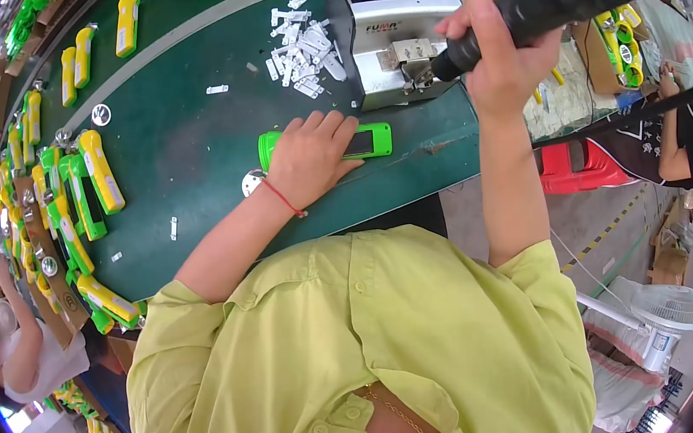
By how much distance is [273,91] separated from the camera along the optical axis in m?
0.329

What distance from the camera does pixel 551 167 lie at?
93.5 cm

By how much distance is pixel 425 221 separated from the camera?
497mm

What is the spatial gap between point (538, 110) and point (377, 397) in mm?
481

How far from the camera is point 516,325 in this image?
0.184 metres

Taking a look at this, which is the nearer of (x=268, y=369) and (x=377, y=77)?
(x=268, y=369)

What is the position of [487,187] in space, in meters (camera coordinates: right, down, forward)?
(0.147, -0.028, 0.246)

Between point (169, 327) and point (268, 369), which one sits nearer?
point (268, 369)

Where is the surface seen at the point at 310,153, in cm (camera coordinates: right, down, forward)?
(-3.8, -6.5, 26.6)

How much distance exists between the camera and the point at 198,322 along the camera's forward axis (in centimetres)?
21.8

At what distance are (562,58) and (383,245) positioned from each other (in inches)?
20.92

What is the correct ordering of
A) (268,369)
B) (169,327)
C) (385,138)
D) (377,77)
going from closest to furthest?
(268,369), (169,327), (377,77), (385,138)

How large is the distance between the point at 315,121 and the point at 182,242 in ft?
0.911

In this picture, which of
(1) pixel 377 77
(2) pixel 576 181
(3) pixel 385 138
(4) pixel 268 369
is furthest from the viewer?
(2) pixel 576 181

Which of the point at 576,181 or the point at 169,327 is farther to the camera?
the point at 576,181

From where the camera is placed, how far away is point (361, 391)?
173mm

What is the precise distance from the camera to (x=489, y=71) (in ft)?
0.416

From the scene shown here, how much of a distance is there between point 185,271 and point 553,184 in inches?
52.69

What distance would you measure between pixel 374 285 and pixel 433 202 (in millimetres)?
351

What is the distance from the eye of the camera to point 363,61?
0.254 m

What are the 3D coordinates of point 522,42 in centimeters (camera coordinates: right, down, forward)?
(11.3, -10.8, 11.1)

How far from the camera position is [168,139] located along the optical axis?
0.328 metres

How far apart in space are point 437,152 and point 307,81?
0.207 m
